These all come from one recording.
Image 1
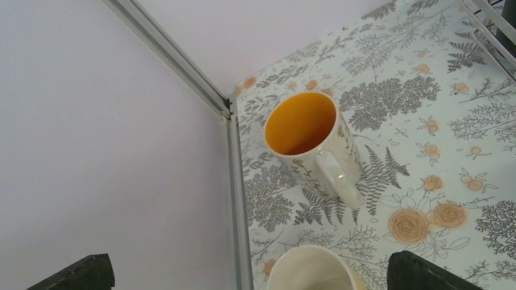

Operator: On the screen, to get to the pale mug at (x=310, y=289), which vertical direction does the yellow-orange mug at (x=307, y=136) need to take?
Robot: down
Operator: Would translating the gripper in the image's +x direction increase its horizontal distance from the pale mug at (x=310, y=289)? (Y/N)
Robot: N
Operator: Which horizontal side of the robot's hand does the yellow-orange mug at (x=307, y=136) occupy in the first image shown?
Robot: right
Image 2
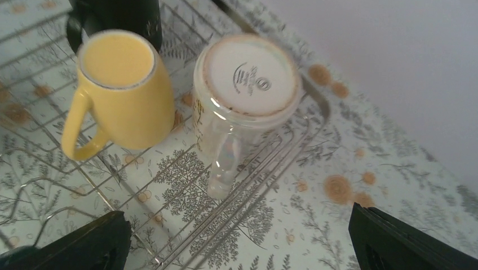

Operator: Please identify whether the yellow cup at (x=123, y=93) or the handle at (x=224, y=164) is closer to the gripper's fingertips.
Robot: the handle
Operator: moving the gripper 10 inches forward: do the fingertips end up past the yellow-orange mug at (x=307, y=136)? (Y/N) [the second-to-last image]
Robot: N
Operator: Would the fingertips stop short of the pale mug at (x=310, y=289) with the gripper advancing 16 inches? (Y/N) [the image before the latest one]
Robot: N
